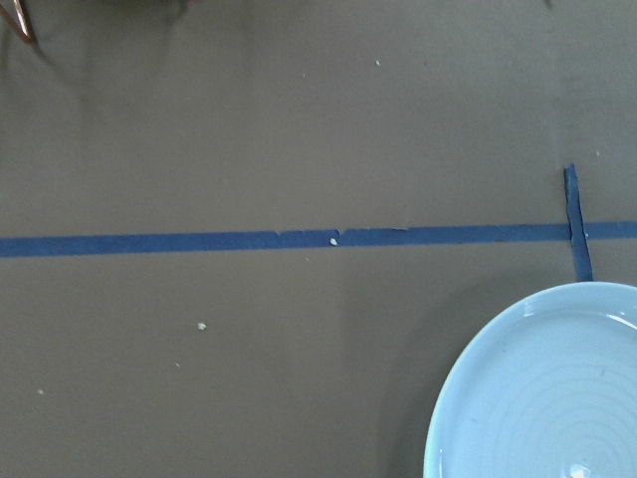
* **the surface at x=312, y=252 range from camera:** 23.8 cm
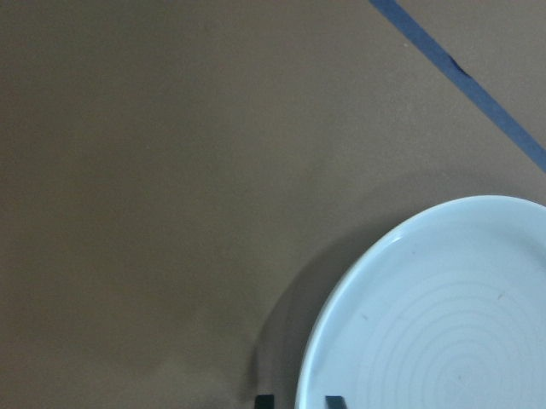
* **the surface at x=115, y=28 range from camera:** 15.1 cm
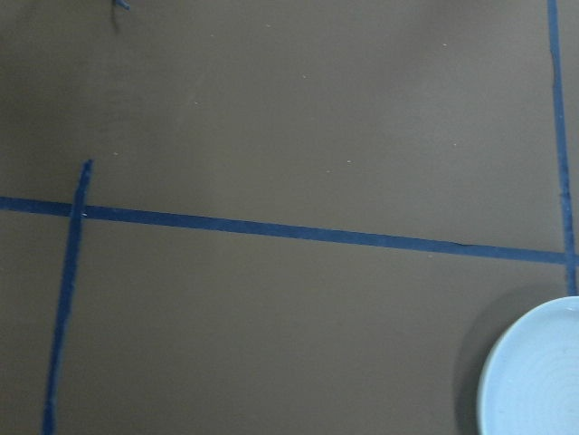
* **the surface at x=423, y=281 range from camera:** 34.2 cm
